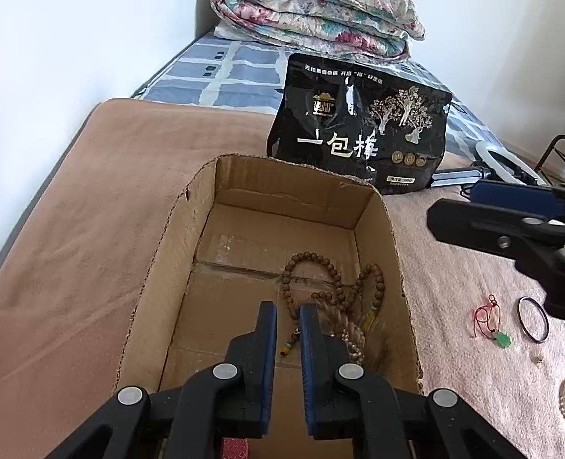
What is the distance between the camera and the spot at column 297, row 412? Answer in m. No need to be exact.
roughly 0.19 m

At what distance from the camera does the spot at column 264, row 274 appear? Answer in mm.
roughly 265 mm

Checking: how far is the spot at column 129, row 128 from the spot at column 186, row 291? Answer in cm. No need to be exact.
roughly 28 cm

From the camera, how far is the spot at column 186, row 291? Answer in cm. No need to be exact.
roughly 24 cm

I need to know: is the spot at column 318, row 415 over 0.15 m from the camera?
no

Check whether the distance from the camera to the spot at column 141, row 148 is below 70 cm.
yes

